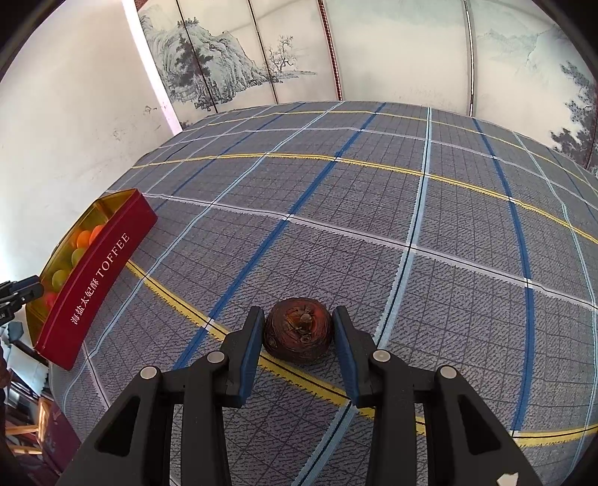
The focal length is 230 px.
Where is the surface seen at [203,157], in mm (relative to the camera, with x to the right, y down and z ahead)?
(-171, -175, 364)

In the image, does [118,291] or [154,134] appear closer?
[118,291]

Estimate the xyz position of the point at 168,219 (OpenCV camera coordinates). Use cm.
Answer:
(-16.0, -4.3, 24.9)

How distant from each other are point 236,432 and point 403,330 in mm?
111

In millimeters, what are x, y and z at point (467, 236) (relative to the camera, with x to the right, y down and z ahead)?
(134, -14, 146)

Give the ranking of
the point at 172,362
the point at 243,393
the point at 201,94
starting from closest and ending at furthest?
the point at 243,393 → the point at 172,362 → the point at 201,94

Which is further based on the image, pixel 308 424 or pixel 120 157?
pixel 120 157

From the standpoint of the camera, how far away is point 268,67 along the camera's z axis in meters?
0.886

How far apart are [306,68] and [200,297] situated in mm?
1002

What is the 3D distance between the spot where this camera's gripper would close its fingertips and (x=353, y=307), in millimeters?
33

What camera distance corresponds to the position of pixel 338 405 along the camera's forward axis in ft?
0.320

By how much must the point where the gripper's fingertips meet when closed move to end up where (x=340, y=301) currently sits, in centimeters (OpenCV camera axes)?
(2.5, -0.8, 0.9)

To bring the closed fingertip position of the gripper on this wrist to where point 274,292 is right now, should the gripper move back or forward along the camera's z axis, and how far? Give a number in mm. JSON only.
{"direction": "forward", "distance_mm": 22}

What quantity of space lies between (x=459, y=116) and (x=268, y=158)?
16.35 inches

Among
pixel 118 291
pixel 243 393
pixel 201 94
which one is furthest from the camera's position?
pixel 201 94

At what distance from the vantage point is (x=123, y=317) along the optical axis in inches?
6.36

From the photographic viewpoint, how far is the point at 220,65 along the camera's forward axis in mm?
952

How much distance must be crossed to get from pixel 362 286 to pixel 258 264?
0.254 ft

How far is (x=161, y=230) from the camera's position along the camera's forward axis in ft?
0.779

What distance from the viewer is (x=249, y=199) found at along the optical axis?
0.234m

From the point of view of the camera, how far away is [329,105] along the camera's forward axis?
446mm

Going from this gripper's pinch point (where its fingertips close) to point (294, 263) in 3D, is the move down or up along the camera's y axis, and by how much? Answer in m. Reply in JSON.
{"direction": "up", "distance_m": 0.030}

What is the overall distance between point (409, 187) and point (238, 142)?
12.14 inches

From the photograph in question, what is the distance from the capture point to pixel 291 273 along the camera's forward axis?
0.159 meters

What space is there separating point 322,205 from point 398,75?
733 millimetres

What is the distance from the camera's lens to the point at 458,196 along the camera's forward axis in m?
0.177

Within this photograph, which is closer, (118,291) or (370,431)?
(370,431)
